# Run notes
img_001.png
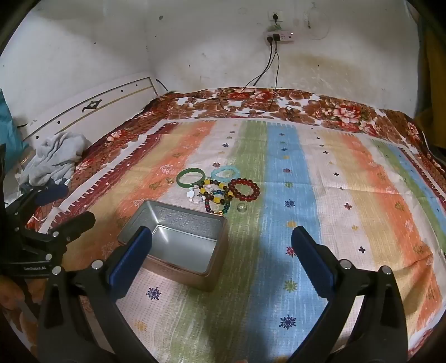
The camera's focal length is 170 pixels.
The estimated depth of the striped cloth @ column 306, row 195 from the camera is 34.6 centimeters.
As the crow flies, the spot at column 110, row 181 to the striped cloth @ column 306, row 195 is 53.5 centimeters.
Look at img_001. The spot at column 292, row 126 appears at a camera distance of 66.0 centimeters.
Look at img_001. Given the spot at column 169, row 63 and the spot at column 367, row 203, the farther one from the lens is the spot at column 169, row 63.
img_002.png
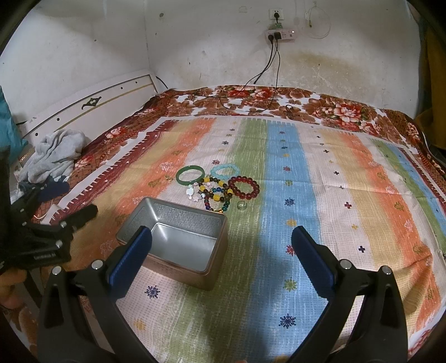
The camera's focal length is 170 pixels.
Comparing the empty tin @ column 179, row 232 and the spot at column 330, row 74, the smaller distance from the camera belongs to the empty tin @ column 179, row 232.
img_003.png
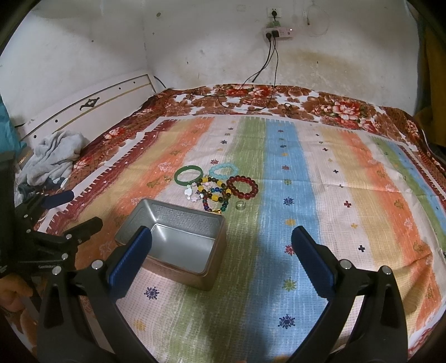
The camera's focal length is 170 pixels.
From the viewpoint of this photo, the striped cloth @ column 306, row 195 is 33.8 centimeters away.
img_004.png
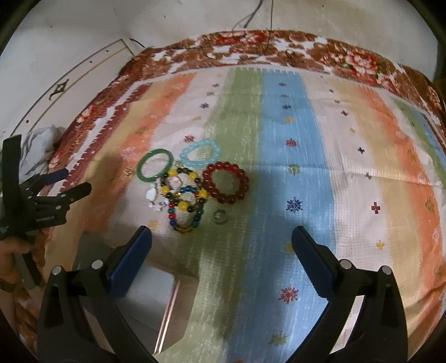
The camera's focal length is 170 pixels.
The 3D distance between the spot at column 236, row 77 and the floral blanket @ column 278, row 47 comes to 36.5 centimeters.
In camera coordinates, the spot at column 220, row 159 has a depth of 28.1 centimeters.
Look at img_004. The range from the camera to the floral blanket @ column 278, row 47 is 55.8 centimeters.
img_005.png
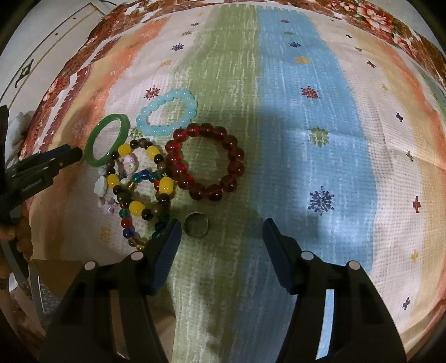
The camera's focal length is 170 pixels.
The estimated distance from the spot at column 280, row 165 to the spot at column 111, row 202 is 16.5 centimeters.
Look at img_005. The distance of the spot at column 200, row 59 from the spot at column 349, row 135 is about 20.8 centimeters.
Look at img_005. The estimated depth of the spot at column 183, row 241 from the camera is 12.7 centimeters.
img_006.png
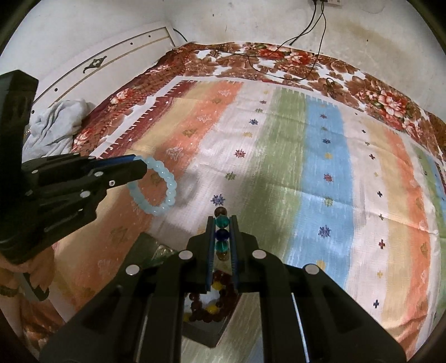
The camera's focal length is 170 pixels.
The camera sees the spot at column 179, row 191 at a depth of 30.5 centimeters.
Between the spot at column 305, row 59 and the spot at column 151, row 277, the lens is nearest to the spot at column 151, row 277.
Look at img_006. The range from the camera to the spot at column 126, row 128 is 44.2 centimeters.
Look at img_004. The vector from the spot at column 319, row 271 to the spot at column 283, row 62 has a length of 66.6 centimeters.
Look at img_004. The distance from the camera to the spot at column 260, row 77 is 43.1 centimeters.
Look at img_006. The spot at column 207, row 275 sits 7.0 centimeters from the camera.
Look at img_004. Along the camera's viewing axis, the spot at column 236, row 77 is 44.7 centimeters out.
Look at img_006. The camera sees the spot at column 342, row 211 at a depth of 25.4 centimeters.
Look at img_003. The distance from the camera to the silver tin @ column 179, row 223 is 27.6 centimeters.
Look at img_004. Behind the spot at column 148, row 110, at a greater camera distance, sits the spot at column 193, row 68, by 12.8 centimeters.
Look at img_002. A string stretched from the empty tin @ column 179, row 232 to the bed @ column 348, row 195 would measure 38.2 centimeters.
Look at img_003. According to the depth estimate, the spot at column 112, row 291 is 5.3 centimeters from the camera.
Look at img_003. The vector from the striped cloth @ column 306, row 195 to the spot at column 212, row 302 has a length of 27.9 centimeters.
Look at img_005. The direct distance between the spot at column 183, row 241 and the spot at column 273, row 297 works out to 8.3 centimeters.
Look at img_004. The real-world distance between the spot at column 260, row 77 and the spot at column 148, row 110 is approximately 33.3 centimeters.
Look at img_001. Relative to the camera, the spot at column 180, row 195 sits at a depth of 37.9 centimeters.
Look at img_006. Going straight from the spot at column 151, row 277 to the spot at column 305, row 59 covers 97.8 centimeters.
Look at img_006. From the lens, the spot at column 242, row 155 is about 34.6 centimeters away.
